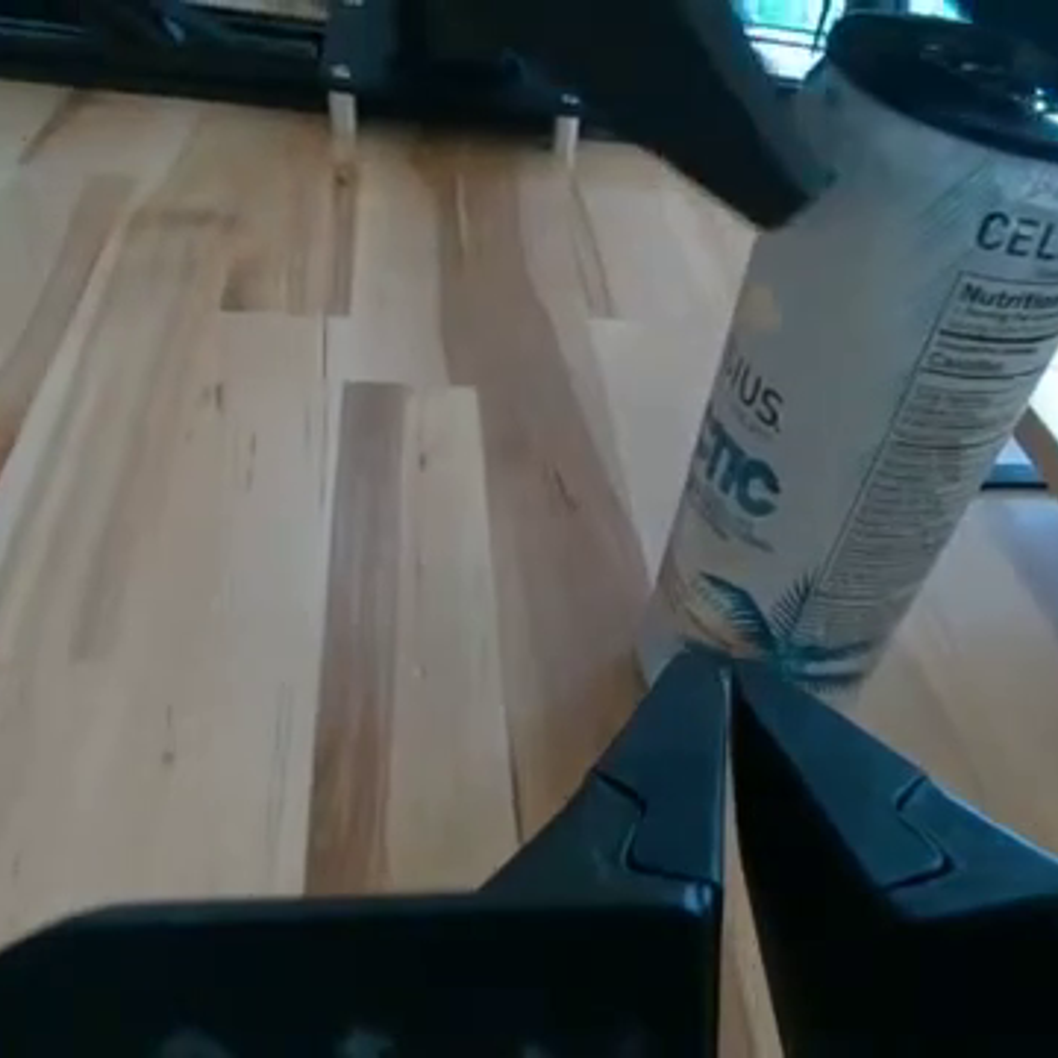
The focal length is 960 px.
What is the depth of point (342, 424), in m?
0.300
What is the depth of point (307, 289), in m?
0.350
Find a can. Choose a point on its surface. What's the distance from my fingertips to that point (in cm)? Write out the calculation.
Where the fingertips would meet: at (748, 694), depth ≈ 10.9 cm
Can: at (915, 289), depth ≈ 14.4 cm
Forward = object depth - fingertip depth = 14.4 - 10.9 = 3.5 cm
Right of the fingertips ≈ 2.9 cm
Down from the fingertips ≈ -5.5 cm
Distance = √(forward² + right² + down²) = √(3.5² + 2.9² + (-5.5)²) = 7.1 cm
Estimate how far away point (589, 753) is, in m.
0.230
